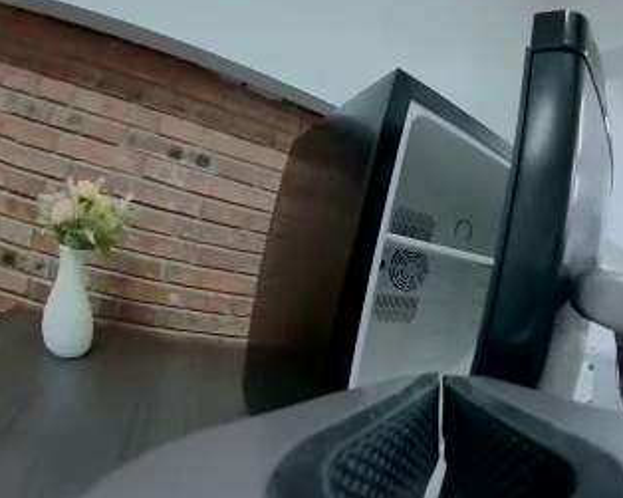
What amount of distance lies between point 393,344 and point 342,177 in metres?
0.361

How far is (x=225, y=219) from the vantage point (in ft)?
2.873

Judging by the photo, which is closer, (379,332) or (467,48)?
(379,332)

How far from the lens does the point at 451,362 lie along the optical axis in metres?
0.569

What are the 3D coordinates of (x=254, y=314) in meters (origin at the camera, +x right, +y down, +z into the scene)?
(-0.098, 0.110, 0.540)

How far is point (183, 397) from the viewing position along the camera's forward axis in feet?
1.890

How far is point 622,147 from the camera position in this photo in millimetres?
1410

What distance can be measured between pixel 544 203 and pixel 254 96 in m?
0.907

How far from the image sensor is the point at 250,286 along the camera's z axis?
2.976ft

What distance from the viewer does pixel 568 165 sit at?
0.088 m

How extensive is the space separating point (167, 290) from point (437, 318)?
695 mm

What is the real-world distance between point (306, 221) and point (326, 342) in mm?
152

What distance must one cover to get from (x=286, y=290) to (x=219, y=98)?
69.2cm

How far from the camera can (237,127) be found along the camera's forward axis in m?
0.858

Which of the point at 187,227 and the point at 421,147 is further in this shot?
the point at 187,227

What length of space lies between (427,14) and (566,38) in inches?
41.54

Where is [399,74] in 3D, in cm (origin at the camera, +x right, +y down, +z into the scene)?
(6.6, -15.2, 22.8)

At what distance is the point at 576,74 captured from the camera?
8.5 cm

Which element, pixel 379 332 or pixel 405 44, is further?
pixel 405 44

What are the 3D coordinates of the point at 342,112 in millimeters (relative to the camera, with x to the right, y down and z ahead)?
(27, -156, 330)

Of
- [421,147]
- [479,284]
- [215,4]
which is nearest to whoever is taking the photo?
[421,147]

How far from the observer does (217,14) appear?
0.680 meters

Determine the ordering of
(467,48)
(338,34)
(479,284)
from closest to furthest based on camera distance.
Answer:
(479,284) → (338,34) → (467,48)
